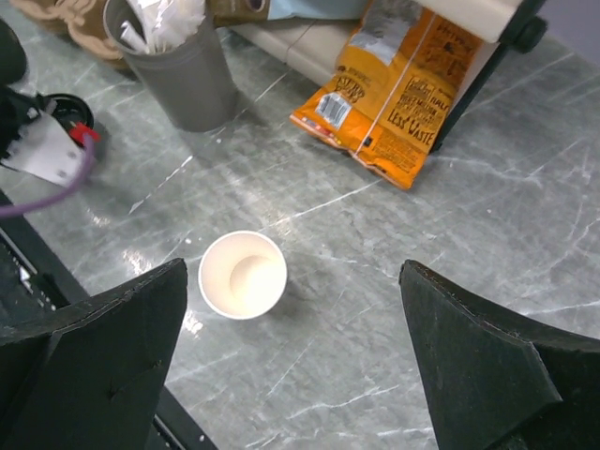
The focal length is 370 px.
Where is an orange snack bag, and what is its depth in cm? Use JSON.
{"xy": [386, 102], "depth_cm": 44.8}
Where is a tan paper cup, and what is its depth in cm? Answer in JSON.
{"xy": [242, 272], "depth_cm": 46.0}
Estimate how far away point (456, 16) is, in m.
0.290
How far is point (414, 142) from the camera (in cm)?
44.5
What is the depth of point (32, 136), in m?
0.344
